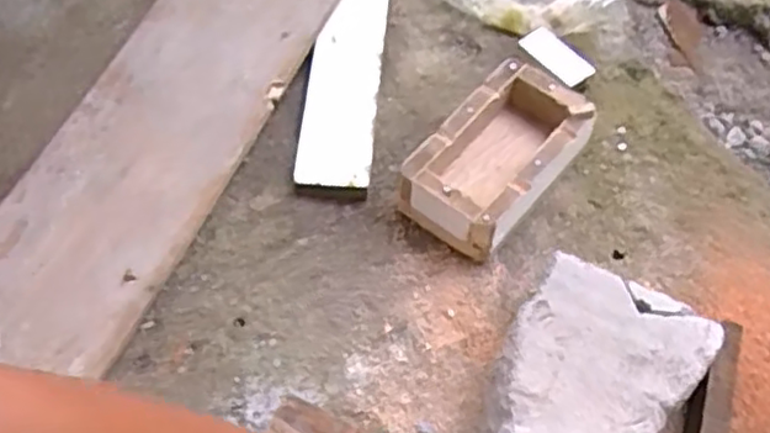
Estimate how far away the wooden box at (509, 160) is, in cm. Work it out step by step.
Endpoints: (557, 81), (427, 232)
True size ≈ 17.7 cm
Size in pixels = √((557 - 427)² + (232 - 81)²) = 199 px
Focal length ≈ 800 px
Distance = focal length × true size / size in pixels = 800 × 17.7 / 199 = 71.2 cm
